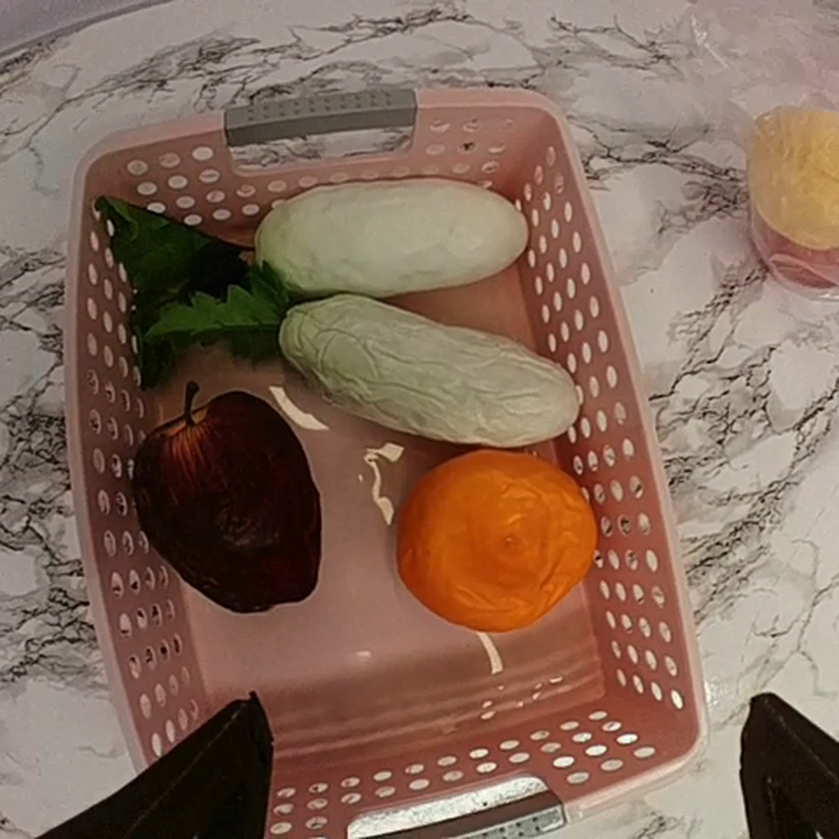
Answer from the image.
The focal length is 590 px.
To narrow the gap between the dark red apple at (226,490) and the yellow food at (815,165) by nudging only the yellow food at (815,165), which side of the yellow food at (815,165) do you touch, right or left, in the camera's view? Right
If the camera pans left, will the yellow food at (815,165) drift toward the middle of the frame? No
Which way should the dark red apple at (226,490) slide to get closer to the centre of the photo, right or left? Right
